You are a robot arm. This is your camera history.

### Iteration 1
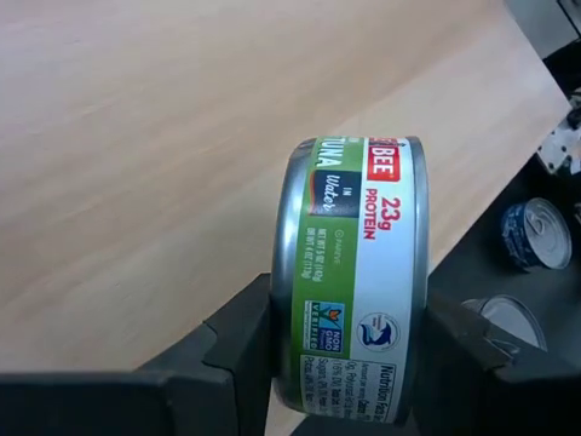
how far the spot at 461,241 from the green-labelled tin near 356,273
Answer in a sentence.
Going straight from the spot at 461,241 to the green-labelled tin near 356,273 covers 386 millimeters.
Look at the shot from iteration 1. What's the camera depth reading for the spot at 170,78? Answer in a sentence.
The spot at 170,78 sits 161 millimeters from the camera.
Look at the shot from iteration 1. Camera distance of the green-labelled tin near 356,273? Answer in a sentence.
The distance from the camera to the green-labelled tin near 356,273 is 81 millimeters.

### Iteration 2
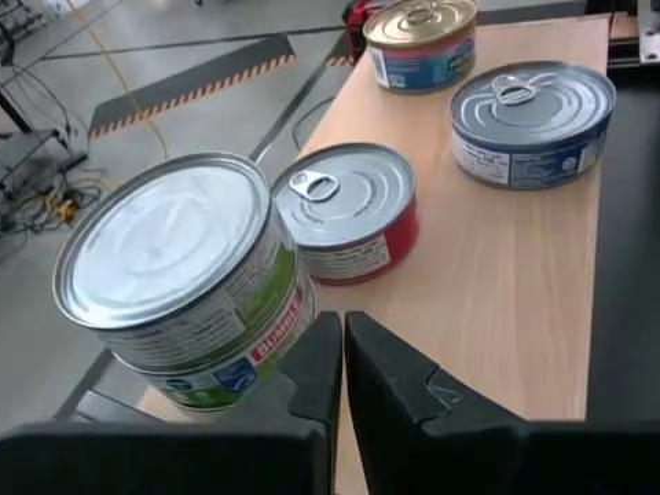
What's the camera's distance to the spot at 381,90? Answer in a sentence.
The camera sees the spot at 381,90 at a depth of 369 millimeters.
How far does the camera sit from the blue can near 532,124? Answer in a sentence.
In this image, the depth of the blue can near 532,124 is roughly 246 millimeters.
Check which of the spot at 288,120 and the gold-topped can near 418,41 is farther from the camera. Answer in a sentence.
Between the spot at 288,120 and the gold-topped can near 418,41, the object deeper in the scene is the spot at 288,120.
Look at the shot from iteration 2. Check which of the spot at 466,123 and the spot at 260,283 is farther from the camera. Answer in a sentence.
Between the spot at 260,283 and the spot at 466,123, the one that lies farther from the camera is the spot at 466,123.

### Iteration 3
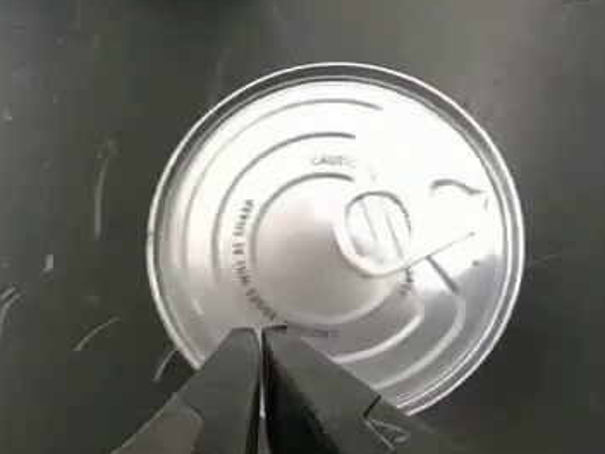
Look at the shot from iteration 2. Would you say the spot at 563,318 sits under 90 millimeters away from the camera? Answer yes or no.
No.
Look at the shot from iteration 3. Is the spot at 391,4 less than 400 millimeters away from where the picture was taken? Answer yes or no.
Yes.

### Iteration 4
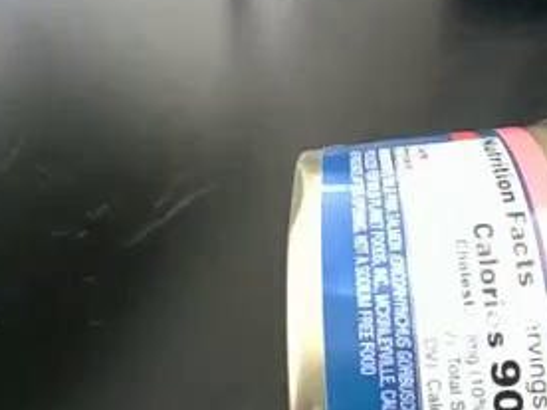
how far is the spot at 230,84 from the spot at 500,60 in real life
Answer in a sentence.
The distance of the spot at 500,60 from the spot at 230,84 is about 107 millimeters.
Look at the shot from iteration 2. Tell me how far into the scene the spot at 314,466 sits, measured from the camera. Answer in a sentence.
The spot at 314,466 sits 35 millimeters from the camera.
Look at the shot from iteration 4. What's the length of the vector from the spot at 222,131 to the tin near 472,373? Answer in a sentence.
Measured point to point, the spot at 222,131 and the tin near 472,373 are 189 millimeters apart.
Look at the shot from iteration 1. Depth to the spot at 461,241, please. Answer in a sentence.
The distance between the camera and the spot at 461,241 comes out to 425 millimeters.
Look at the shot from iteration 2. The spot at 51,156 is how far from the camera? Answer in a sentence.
The z-distance from the camera to the spot at 51,156 is 2649 millimeters.
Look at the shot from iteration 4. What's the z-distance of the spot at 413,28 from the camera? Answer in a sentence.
The z-distance from the camera to the spot at 413,28 is 269 millimeters.
